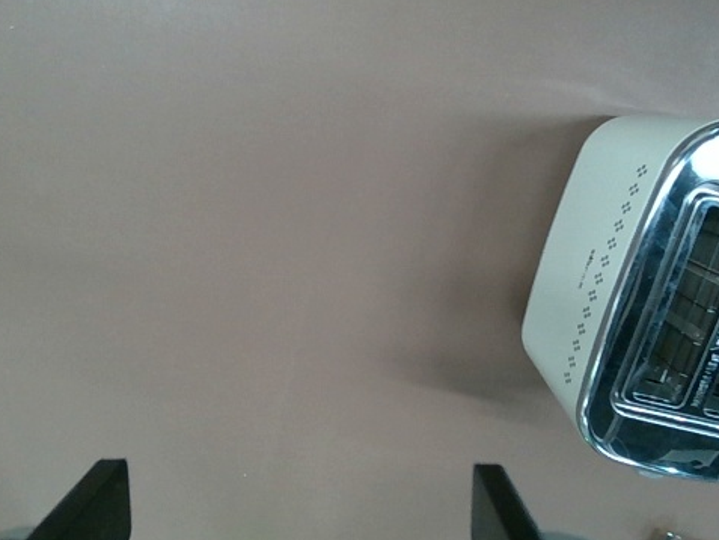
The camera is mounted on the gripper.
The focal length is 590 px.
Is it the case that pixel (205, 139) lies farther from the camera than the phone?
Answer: No phone in this image
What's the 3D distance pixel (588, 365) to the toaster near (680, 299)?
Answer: About 3.1 inches
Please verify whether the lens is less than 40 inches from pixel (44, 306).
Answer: Yes
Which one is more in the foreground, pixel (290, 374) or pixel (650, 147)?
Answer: Pixel (650, 147)
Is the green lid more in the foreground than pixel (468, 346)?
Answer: Green lid not found
